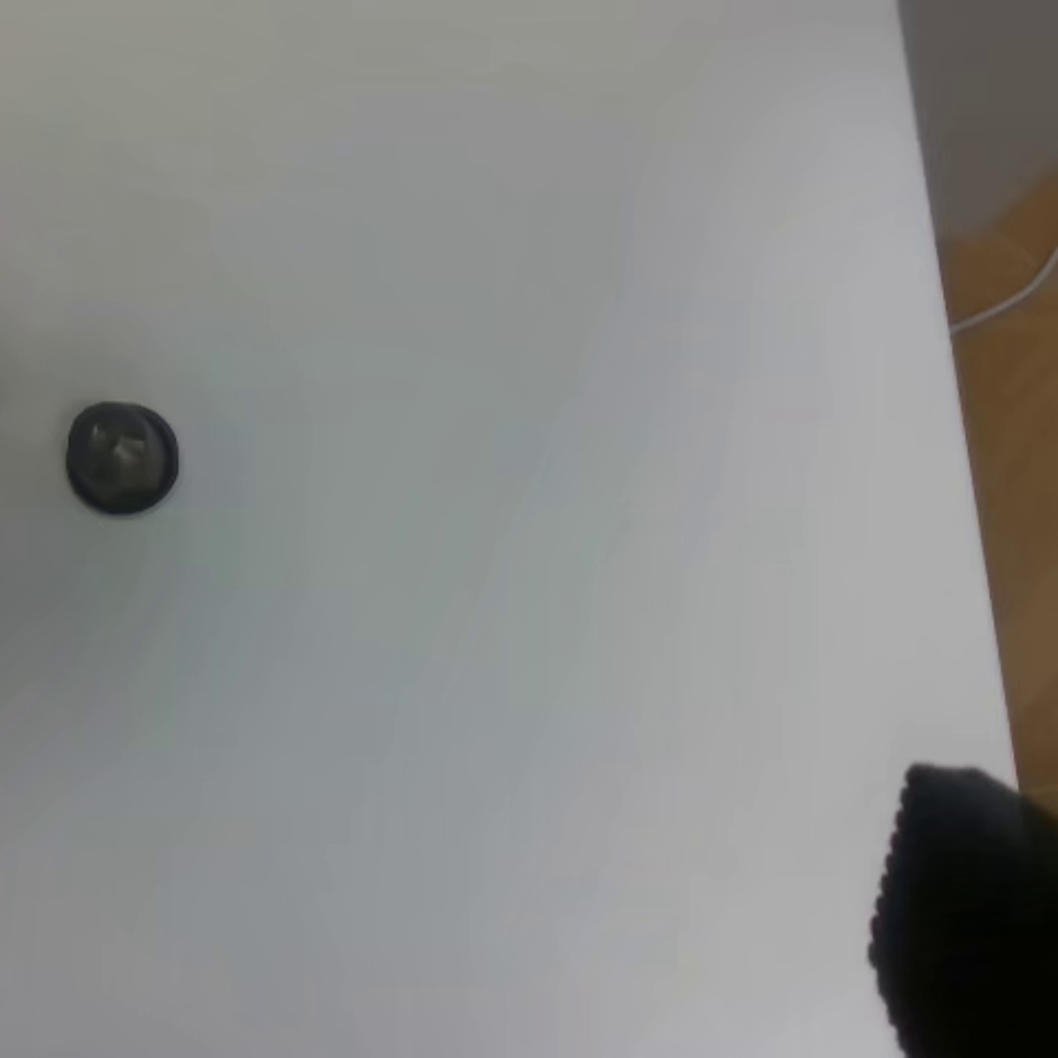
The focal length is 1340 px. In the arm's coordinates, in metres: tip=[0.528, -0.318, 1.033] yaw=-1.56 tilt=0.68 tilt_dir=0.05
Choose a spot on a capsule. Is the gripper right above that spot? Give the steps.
Capsule: at (117, 457)
Where the gripper would land: (359, 907)
Gap right in the image: about -0.072 m
Gap up in the image: about 0.127 m
Image right, in the arm's axes = (cos(yaw), sin(yaw)) = (cos(-1.56), sin(-1.56)) = (0.011, -1.000)
Image up, in the arm's axes = (-sin(yaw), cos(yaw)) = (1.000, 0.011)
Move = gap right * image right + gap up * image up = -0.072 * (0.011, -1.000) + 0.127 * (1.000, 0.011) = (0.126, 0.073) m
New position = tip + move = (0.528, -0.318) + (0.126, 0.073) = (0.654, -0.245) m
Distance to move = sqrt(0.126^2 + 0.073^2) = 0.146 m
Lined up (within 0.02 m)? 0.146 >= 0.02, so no
